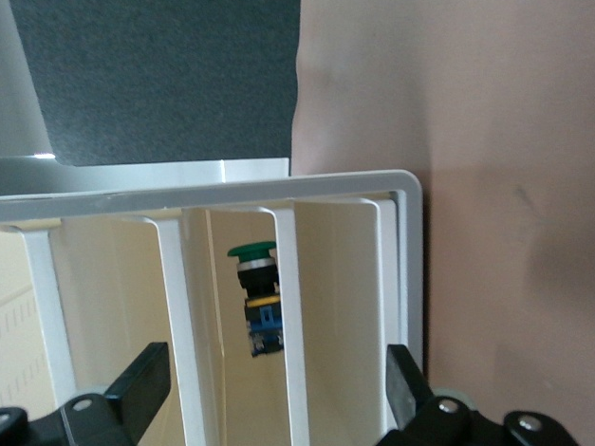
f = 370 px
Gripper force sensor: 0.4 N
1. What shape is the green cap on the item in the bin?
Round and disc-like
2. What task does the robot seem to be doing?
Picking from or placing into a divided bin
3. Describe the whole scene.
A pale bin split into compartments by upright dividers is seen from above, with a push-button-like part with a green cap in one compartment. Two black gripper fingers reach in at the bottom of the view. A dark grey textured surface is at the top and a plain pinkish-beige surface is on the right.
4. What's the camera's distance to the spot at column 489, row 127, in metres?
0.176
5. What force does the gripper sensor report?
0.4 N
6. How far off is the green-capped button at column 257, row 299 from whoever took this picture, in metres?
0.253
